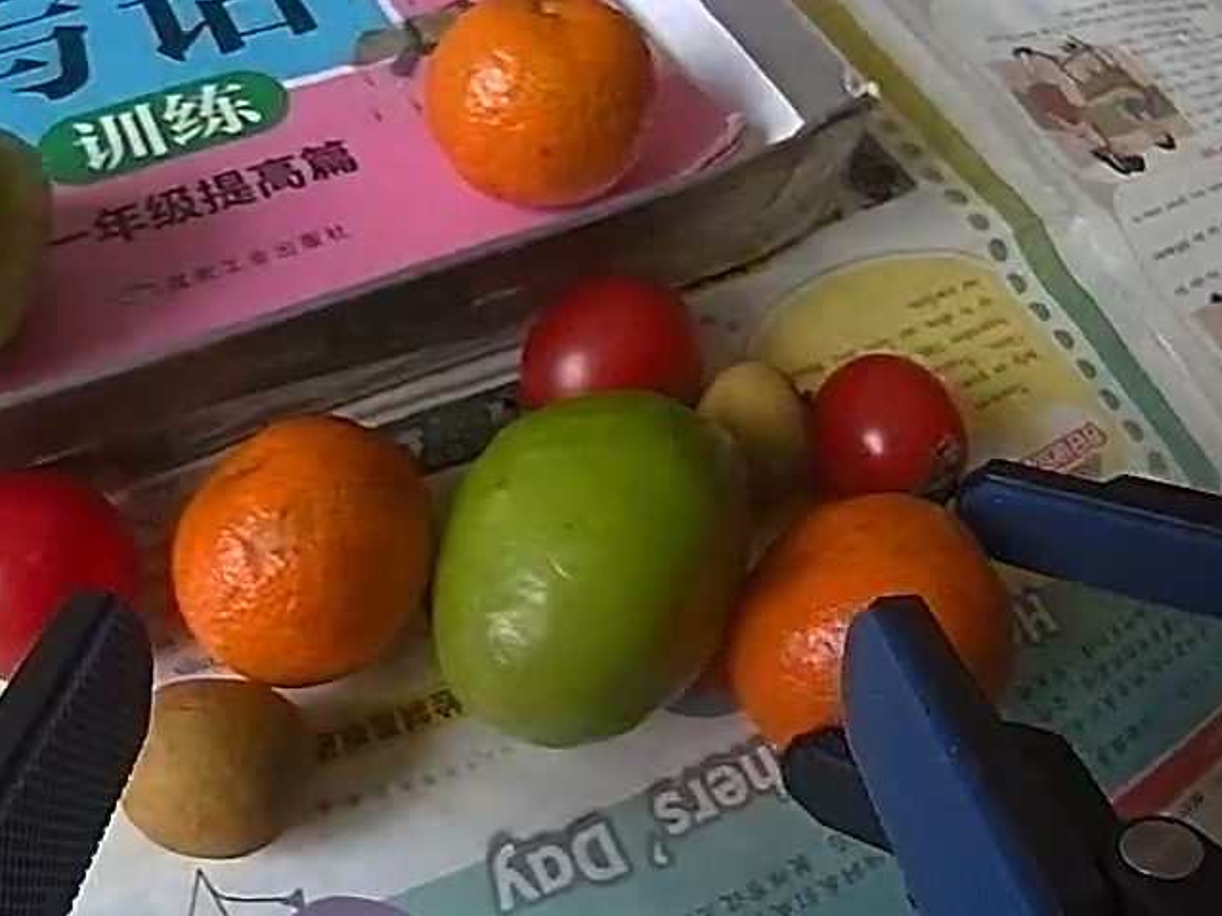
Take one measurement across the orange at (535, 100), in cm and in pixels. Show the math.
True size: about 4.1 cm
Endpoints: (421, 100), (654, 100)
Apparent size = 654 - 421 = 233 px
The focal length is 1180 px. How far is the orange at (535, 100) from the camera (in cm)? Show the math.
Distance = focal length * true size / apparent size = 1180 * 4.1 / 233 = 20.8 cm
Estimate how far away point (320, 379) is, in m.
0.19
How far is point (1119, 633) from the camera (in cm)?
19.3
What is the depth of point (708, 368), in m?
0.22
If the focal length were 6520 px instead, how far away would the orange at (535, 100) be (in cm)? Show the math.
Distance = focal length * true size / apparent size = 6520 * 4.1 / 233 = 114.7 cm
